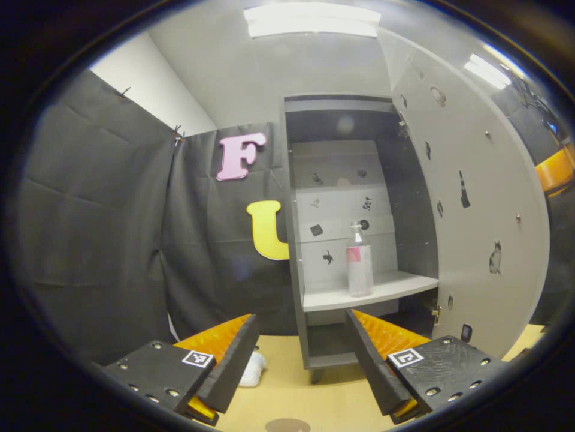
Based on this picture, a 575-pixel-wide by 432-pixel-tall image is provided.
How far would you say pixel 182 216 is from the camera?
96.8 centimetres

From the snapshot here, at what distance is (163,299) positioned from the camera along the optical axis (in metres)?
0.783

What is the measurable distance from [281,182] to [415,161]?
70.4 cm

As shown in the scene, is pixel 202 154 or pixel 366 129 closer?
pixel 366 129

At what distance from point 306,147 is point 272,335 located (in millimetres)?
1059

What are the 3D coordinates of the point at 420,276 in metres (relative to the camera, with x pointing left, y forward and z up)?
(-0.402, 0.454, -0.209)

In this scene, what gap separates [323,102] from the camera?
516 mm

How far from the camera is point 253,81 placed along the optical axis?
1.827 meters

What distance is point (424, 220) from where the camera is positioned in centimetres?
44.6

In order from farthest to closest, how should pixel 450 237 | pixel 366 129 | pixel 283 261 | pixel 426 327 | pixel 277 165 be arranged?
pixel 277 165
pixel 283 261
pixel 366 129
pixel 426 327
pixel 450 237

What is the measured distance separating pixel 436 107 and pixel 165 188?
1.333m

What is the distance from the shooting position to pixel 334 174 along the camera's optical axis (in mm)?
766

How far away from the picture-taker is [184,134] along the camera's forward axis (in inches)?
47.97

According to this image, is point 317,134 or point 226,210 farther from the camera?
point 226,210

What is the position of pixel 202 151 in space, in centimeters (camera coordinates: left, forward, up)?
(57.4, 112.2, 48.4)

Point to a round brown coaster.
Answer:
(286,425)

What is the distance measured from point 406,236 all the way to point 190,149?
1.370 m

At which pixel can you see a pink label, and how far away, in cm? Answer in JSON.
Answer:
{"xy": [353, 254], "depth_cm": 42.8}

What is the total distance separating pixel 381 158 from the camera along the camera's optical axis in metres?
0.726

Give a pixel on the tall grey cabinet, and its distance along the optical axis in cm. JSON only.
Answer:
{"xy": [338, 120], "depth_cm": 58.4}
